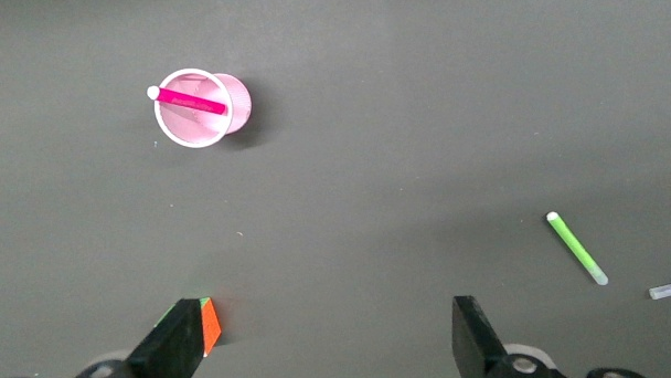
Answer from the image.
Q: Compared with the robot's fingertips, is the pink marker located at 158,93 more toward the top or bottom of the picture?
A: top
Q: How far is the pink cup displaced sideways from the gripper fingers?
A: left 19.8 cm
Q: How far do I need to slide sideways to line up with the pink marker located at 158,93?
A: left 20.6 cm
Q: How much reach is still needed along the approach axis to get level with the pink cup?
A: 39.1 cm
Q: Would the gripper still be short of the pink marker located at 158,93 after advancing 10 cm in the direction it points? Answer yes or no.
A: yes
